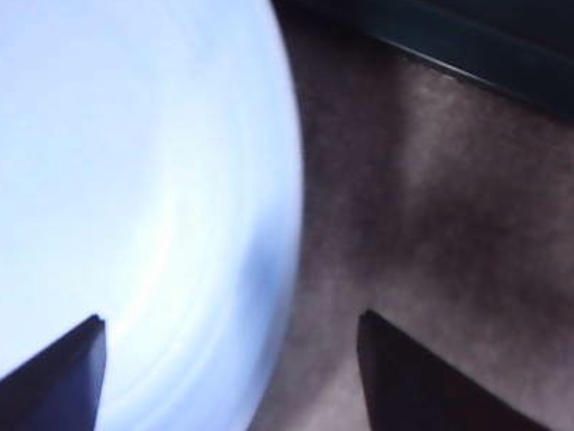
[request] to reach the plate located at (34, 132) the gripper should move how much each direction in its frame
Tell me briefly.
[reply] 5.5 centimeters left, 2.1 centimeters up and 6.6 centimeters forward, gripper frame.
